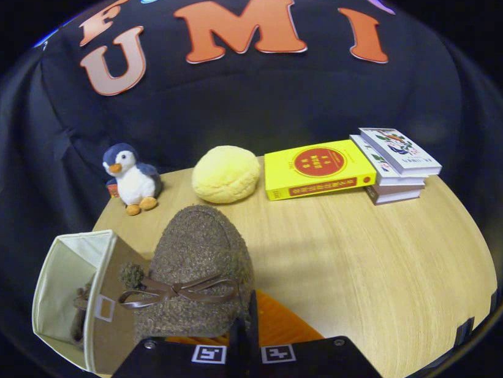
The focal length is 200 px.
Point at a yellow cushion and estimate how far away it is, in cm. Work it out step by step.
Pixel: (225, 174)
Edges: (192, 174), (260, 174)
Size in pixels = 260 - 192 = 68 px
Actual size: about 16.0 cm
Distance from the camera = focal length * actual size / size in pixels = 200 * 16.0 / 68 = 47.1 cm
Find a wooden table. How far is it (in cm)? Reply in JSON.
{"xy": [368, 270], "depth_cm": 29.9}
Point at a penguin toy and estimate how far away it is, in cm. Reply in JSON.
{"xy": [131, 177], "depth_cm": 48.4}
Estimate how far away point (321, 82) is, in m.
0.453
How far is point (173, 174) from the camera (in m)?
0.663
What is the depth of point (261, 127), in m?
0.599
